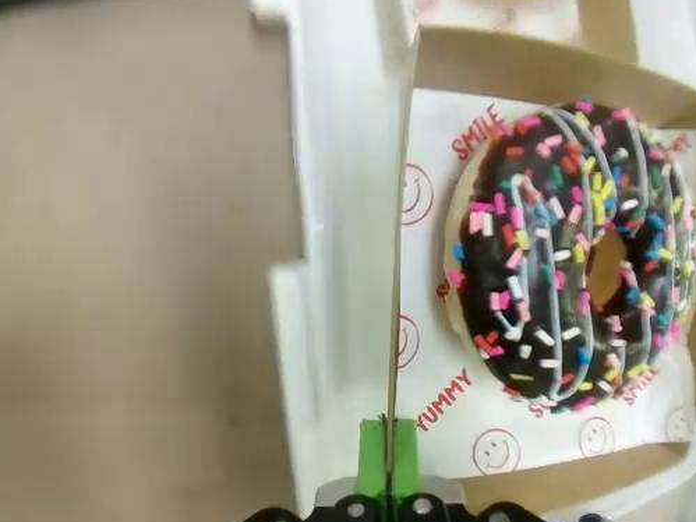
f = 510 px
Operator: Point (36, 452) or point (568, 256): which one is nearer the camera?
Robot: point (568, 256)
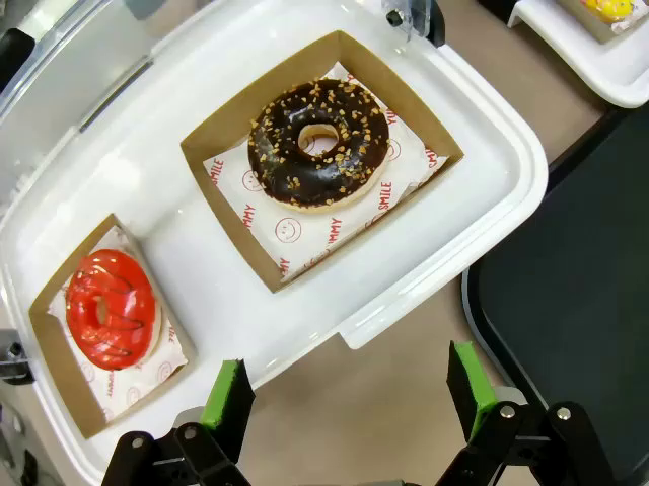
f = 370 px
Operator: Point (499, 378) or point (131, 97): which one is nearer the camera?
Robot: point (499, 378)
